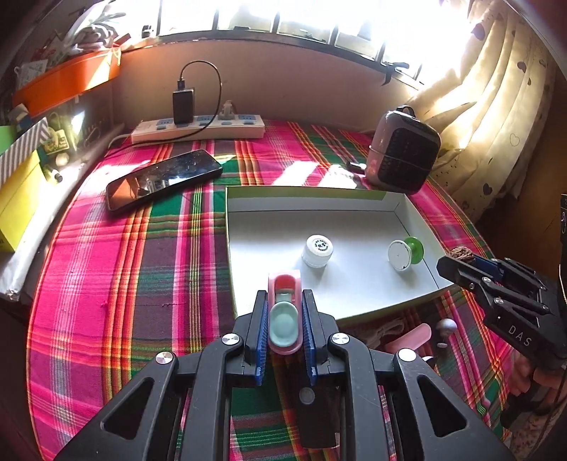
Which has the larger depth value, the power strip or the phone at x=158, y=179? The power strip.
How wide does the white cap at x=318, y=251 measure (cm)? 2.6 centimetres.
